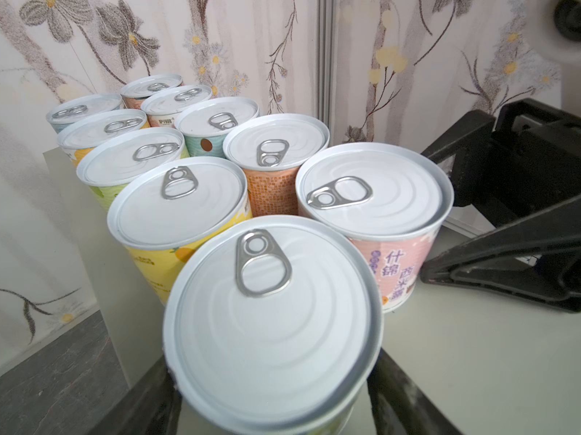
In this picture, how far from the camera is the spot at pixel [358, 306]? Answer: 0.082m.
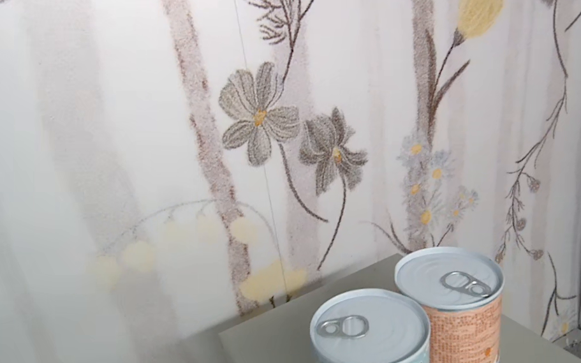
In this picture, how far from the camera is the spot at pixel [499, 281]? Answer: 0.285m.
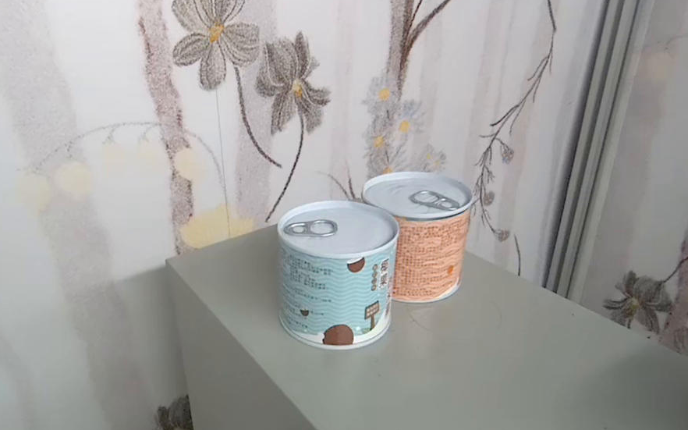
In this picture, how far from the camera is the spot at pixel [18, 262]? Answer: 0.444m.
